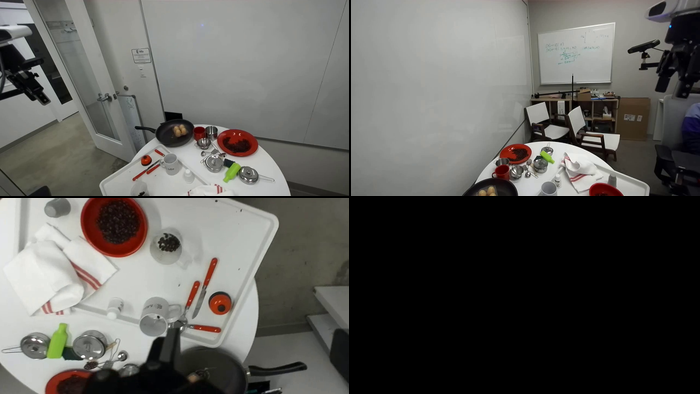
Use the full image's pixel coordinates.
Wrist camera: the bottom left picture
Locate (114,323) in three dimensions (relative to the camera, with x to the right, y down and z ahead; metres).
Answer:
(-0.190, 0.088, 0.911)

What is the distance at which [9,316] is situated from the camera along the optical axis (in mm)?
921

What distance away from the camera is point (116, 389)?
103mm

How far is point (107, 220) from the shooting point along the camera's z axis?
749mm

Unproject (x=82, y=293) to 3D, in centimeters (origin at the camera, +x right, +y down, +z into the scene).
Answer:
(-25.0, -0.6, 78.9)

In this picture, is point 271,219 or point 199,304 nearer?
point 271,219

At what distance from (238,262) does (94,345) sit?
0.52m

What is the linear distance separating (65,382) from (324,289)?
146.3 cm

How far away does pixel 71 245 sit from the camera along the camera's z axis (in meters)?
0.78

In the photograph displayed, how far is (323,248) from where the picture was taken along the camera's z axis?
5.016 feet

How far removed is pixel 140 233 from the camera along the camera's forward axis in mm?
754

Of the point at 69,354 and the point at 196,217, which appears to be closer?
the point at 196,217

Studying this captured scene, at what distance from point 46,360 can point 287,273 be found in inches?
51.71

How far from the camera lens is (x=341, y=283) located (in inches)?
63.89

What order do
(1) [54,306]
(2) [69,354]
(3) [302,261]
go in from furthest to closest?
(3) [302,261] → (2) [69,354] → (1) [54,306]

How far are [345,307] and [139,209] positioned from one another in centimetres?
124.4

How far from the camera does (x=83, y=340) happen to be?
90.2cm
